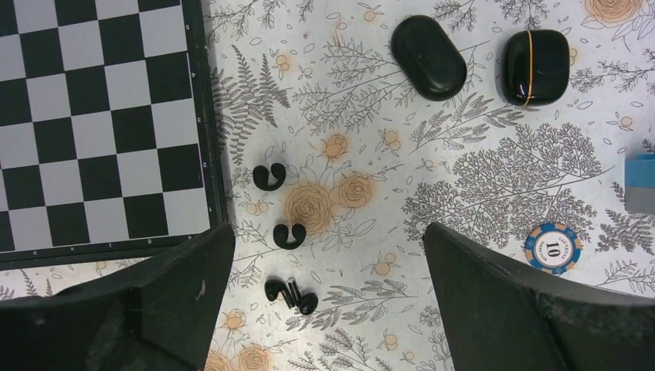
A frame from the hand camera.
From the viewpoint of this photo, the black earbud at [260, 173] is 27 cm away.
Laterally, the black earbud at [260, 173] lies away from the gripper tips by 6 cm to the left.
